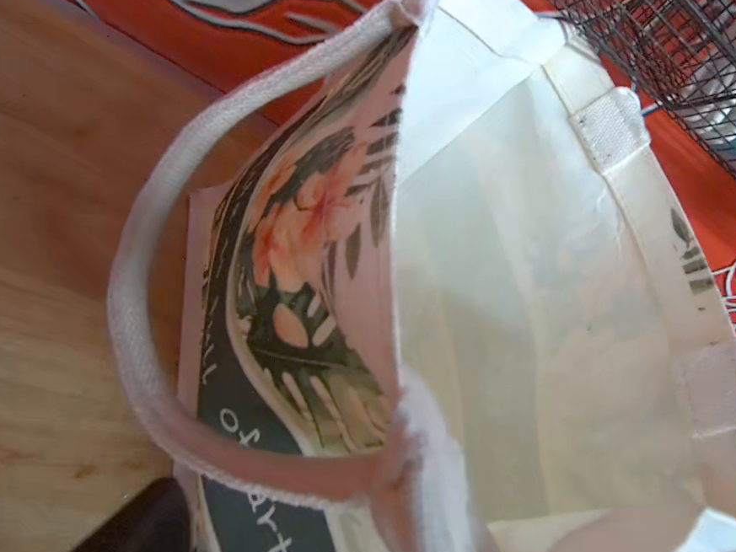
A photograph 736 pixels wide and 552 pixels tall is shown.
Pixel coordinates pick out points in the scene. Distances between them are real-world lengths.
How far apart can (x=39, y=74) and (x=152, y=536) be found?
39.2 cm

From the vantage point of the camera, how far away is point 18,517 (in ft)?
0.995

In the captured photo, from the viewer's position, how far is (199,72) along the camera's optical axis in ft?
1.612

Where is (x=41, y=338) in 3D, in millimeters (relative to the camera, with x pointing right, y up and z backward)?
(-166, -27, -337)

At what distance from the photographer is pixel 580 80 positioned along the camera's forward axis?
0.255m

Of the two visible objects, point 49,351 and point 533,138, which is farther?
point 49,351

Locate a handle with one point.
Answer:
[142,308]

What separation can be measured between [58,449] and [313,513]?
0.163 m

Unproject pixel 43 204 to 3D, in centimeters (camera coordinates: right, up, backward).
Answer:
(-18.6, 4.3, -36.6)

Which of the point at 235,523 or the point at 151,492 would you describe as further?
the point at 235,523

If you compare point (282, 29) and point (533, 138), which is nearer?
point (533, 138)

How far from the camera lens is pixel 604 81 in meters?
0.253

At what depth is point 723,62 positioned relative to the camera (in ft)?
0.946

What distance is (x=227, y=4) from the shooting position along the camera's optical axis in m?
0.442

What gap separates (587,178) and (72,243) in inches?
11.68

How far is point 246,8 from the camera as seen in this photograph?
1.450 ft

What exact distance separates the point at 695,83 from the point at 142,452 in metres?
0.369

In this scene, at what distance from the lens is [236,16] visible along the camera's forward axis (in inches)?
17.71
